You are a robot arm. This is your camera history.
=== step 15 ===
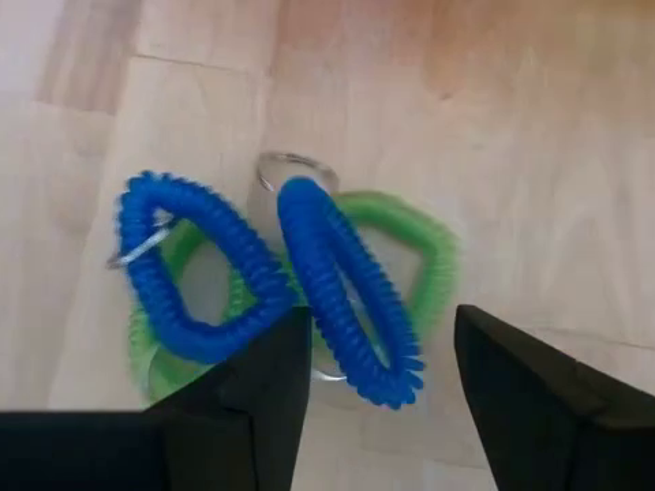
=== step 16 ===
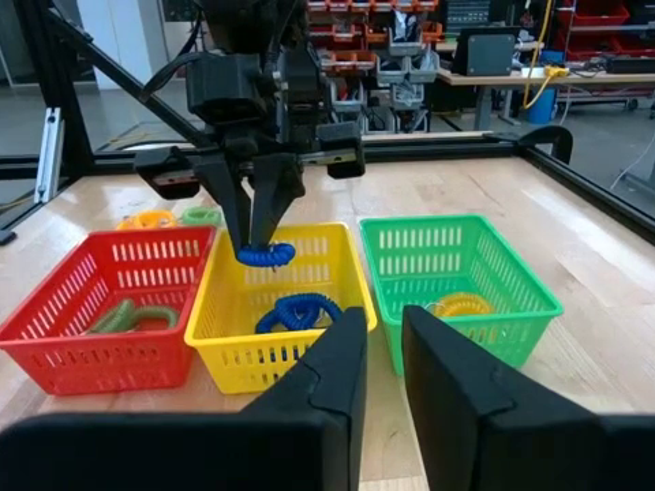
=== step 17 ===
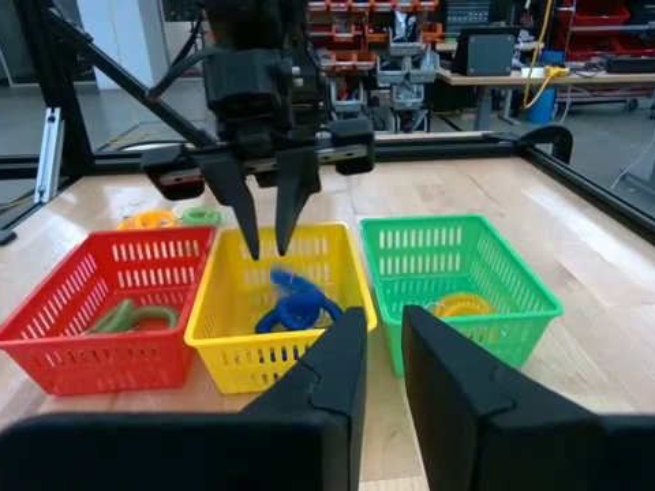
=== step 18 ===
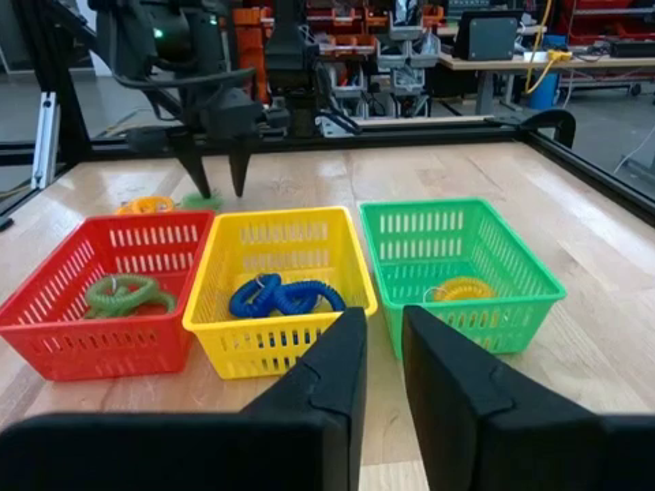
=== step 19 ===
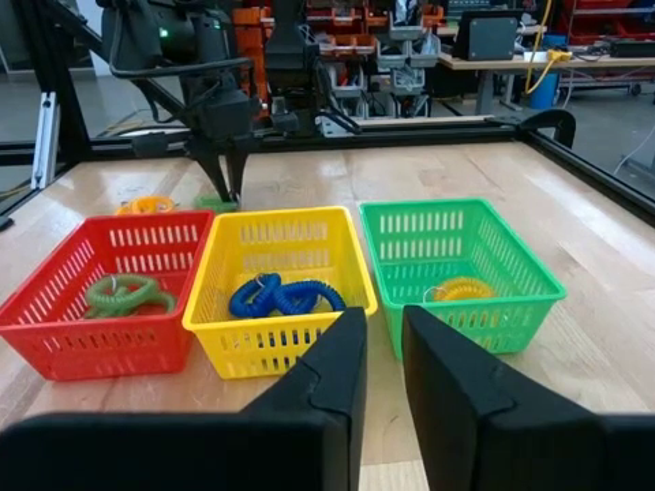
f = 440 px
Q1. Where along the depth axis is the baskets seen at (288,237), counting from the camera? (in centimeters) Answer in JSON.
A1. {"result_cm": 37.8}

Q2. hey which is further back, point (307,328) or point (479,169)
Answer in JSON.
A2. {"result": "point (479,169)"}

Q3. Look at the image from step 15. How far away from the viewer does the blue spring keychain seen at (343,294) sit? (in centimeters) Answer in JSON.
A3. {"result_cm": 11.4}

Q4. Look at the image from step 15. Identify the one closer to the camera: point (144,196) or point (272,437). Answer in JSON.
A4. {"result": "point (272,437)"}

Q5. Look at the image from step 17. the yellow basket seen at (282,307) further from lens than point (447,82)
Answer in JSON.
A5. {"result": false}

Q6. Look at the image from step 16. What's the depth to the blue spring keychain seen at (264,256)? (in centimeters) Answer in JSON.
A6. {"result_cm": 31.4}

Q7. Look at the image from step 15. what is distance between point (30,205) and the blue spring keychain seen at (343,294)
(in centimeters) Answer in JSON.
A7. {"result_cm": 9.9}

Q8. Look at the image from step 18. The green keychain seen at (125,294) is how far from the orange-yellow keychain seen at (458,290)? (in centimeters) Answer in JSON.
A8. {"result_cm": 25.0}

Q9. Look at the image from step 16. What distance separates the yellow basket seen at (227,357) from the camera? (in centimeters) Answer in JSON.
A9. {"result_cm": 25.7}

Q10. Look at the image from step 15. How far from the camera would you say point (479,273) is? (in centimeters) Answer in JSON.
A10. {"result_cm": 13.1}

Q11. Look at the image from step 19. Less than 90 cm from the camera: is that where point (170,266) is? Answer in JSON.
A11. {"result": true}

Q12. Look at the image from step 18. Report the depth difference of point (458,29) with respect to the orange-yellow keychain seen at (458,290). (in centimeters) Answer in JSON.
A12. {"result_cm": 182.8}

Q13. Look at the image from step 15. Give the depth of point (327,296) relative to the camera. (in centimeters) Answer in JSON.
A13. {"result_cm": 11.2}

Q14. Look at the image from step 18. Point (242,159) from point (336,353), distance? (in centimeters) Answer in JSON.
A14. {"result_cm": 44.5}

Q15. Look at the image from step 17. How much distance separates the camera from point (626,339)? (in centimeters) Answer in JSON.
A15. {"result_cm": 31.5}

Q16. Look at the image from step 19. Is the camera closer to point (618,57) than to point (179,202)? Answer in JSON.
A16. {"result": false}

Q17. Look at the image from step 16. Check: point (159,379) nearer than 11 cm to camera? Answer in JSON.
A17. {"result": false}

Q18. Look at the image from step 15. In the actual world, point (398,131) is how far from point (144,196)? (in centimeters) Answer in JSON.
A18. {"result_cm": 7.6}

